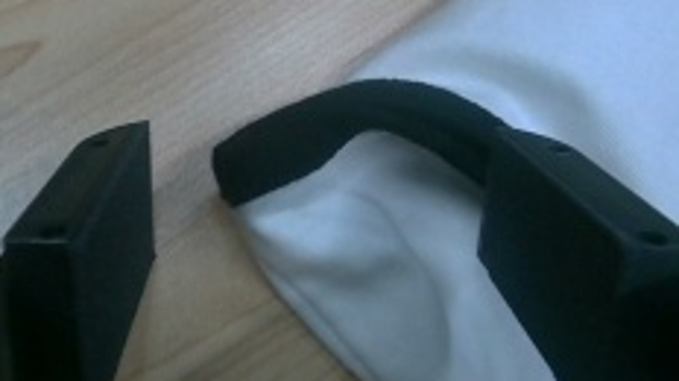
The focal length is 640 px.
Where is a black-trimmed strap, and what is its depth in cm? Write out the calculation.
Pixel: (282, 148)
Opposite edges: (215, 149), (501, 125)
Apparent size = √((501 − 215)² + (149 − 125)²) = 287 px
Real size ≈ 4.2 cm
Depth = focal length × real size ÷ apparent size = 640 × 4.2 ÷ 287 = 9.4 cm
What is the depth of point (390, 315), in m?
0.088
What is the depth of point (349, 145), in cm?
9.7
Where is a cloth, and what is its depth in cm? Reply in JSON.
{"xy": [630, 42], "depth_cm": 11.5}
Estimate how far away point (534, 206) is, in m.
0.078
